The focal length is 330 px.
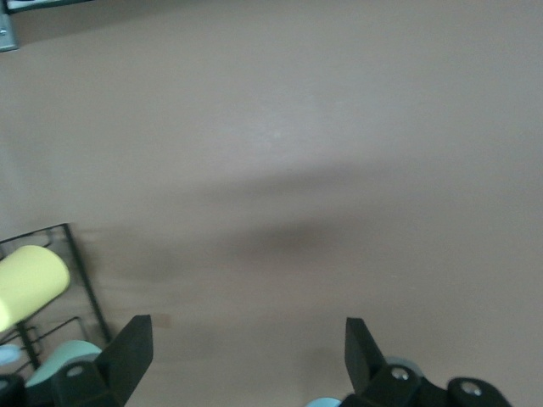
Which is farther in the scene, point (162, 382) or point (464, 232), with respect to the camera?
point (162, 382)

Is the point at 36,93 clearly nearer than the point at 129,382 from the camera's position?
No

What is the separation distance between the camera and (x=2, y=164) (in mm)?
471

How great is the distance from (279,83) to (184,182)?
0.620 ft

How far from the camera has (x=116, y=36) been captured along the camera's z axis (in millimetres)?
437

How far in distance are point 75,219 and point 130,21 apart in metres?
0.29

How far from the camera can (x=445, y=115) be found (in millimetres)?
434

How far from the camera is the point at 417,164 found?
17.53 inches

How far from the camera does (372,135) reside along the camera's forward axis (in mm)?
442

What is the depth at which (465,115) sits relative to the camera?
1.419ft

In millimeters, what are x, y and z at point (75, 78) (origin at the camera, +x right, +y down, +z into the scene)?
(-274, -174, 448)

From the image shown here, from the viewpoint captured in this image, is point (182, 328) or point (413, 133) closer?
point (413, 133)

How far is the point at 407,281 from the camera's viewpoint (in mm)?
471

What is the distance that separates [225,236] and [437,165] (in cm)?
31.0

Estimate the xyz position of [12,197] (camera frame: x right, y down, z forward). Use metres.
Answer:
(-0.385, -0.011, 0.478)

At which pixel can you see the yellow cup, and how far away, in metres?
[30, 279], 0.369 metres

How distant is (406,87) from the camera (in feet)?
1.41

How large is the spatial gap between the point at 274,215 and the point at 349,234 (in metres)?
0.11
